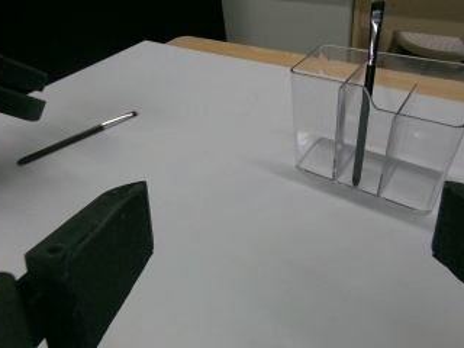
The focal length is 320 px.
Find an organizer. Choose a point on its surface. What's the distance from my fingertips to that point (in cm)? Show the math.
Where the fingertips would meet: pixel (288, 192), depth: about 11.2 cm
Organizer: pixel (421, 103), depth: about 26.1 cm
Ahead = object depth - fingertip depth = 26.1 - 11.2 = 14.9 cm
Right of the fingertips: about 12.2 cm
Down from the fingertips: about -6.5 cm
Straight-line distance = sqrt(ahead^2 + right^2 + down^2) = sqrt(14.9^2 + 12.2^2 + (-6.5)^2) = 20.3 cm
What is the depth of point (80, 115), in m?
0.440
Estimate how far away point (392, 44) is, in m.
1.881
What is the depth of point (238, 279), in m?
0.229
